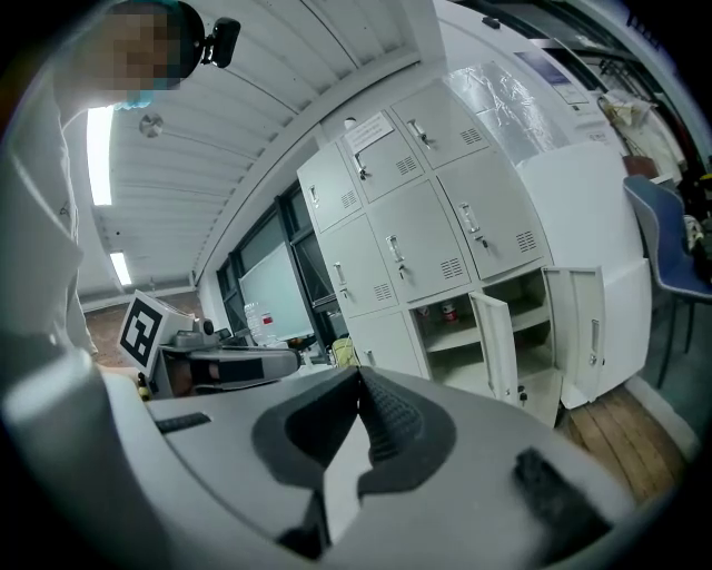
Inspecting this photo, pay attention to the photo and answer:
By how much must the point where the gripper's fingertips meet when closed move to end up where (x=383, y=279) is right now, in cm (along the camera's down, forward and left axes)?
(-7.0, 59.4, -11.4)

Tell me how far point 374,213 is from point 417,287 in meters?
0.36

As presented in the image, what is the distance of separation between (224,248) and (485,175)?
3644mm

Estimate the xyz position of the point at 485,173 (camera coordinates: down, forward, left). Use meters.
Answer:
(-0.403, 0.455, -0.464)

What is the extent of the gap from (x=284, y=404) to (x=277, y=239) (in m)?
2.53

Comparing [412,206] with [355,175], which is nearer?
[412,206]

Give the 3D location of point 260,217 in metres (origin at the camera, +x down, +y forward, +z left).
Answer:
(-1.020, 2.271, 1.488)

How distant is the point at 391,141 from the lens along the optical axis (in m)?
0.60

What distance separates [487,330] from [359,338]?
1.772ft

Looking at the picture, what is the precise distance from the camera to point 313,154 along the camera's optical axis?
158.2 centimetres

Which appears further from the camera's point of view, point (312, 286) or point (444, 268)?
point (312, 286)

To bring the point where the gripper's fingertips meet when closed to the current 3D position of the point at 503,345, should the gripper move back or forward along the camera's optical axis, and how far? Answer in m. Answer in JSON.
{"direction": "forward", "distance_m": 0.238}

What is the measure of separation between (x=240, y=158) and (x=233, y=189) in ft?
1.81

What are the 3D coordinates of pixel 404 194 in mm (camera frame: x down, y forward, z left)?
(-361, 615, -187)

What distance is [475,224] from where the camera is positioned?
49.5cm

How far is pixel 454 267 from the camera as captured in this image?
564mm

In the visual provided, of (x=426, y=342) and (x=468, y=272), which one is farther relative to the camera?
(x=426, y=342)

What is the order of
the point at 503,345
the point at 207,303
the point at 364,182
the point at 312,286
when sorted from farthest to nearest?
the point at 207,303 > the point at 312,286 > the point at 364,182 > the point at 503,345

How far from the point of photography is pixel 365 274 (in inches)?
29.02

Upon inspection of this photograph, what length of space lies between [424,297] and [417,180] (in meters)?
0.47

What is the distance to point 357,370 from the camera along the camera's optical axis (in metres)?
0.10

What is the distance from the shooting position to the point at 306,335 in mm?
2062

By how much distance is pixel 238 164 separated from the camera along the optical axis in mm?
1549

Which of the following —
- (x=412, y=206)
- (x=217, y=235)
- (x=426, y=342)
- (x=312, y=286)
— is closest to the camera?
(x=412, y=206)

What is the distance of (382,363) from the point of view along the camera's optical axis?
74.3 cm

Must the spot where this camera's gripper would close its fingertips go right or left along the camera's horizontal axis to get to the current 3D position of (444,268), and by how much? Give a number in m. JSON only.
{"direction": "right", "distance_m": 0.328}

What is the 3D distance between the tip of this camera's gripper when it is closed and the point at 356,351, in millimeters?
750
